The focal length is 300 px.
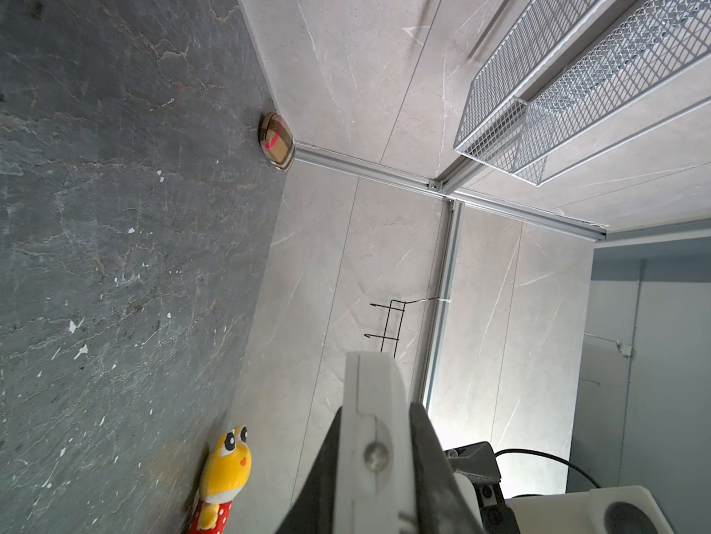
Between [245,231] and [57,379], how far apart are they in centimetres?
34.2

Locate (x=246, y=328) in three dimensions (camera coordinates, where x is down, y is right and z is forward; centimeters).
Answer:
(12.8, -24.2, 70.6)

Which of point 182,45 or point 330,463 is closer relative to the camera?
point 330,463

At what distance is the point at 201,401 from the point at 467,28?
63.9 centimetres

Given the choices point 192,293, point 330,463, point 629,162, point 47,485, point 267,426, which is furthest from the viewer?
point 267,426

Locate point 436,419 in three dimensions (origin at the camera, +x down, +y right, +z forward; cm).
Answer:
(38.8, 22.4, 81.3)

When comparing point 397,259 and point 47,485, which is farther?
point 397,259

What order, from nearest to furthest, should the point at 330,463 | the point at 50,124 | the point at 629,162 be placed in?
1. the point at 330,463
2. the point at 50,124
3. the point at 629,162

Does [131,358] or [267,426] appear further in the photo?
[267,426]

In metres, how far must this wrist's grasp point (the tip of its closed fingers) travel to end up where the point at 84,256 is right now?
0.24

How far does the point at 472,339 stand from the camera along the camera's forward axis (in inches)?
32.79

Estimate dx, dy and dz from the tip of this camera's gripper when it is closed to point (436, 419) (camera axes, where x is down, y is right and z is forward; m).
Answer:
(0.340, 0.216, 0.717)

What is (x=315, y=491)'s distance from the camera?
0.07m

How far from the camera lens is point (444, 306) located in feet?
2.66

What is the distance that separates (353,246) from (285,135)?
0.36m

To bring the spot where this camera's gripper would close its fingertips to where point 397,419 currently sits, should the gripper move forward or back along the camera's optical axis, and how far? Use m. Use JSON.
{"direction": "back", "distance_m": 0.024}

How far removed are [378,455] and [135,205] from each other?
11.15 inches

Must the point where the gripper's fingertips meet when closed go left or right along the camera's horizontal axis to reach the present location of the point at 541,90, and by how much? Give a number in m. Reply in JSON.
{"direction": "right", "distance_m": 0.253}

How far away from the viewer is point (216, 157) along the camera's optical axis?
14.92 inches

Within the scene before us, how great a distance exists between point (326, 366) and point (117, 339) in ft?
1.89

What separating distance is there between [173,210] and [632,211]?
3.157 feet

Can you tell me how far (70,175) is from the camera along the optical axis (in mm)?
201

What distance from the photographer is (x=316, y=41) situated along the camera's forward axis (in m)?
0.42

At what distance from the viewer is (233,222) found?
47.9 cm

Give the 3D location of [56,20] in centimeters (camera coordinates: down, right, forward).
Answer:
(-12.3, -15.9, 16.9)

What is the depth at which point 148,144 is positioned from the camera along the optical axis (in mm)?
259

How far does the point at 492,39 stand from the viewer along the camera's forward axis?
0.34 meters
